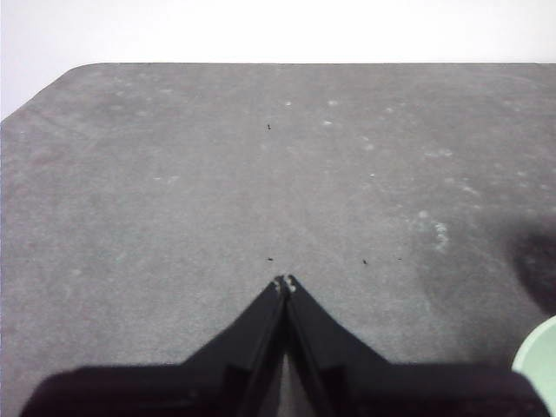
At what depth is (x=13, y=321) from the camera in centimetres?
25.5

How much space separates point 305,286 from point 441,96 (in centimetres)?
45.0

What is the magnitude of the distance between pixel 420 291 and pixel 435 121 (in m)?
0.320

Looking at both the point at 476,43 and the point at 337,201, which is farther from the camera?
the point at 476,43

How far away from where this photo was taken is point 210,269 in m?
0.297

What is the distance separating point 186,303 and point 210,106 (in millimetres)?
360

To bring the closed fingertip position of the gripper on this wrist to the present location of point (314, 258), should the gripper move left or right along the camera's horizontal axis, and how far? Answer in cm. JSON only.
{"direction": "right", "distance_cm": 2.4}

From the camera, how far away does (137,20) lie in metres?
0.688

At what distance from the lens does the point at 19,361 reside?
0.231m

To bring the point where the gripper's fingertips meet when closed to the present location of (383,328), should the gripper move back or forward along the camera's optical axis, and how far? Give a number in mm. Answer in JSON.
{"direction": "forward", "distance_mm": 123}

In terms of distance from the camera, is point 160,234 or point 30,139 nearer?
point 160,234

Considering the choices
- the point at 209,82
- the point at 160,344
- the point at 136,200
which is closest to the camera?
the point at 160,344

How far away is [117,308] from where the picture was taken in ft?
0.869

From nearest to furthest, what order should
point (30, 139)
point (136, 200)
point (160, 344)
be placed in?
1. point (160, 344)
2. point (136, 200)
3. point (30, 139)

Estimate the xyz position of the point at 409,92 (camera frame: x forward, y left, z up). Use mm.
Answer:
(619, -195, 183)

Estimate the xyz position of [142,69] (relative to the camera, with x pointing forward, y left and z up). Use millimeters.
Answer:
(699, 250, 247)

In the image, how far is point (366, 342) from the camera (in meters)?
0.247

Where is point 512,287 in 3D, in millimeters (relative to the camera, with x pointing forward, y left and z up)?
(288, -165, -57)

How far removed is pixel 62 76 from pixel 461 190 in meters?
0.639

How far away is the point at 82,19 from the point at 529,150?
0.717m

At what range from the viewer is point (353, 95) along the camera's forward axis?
0.605 m

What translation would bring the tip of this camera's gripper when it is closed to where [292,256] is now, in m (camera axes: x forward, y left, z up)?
(0.177, -0.006, -0.010)

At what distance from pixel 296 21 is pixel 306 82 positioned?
13.4cm

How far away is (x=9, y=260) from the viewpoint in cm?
30.1

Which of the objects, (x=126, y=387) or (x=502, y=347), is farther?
(x=502, y=347)

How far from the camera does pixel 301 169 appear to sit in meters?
0.421

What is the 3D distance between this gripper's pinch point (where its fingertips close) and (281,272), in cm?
16.4
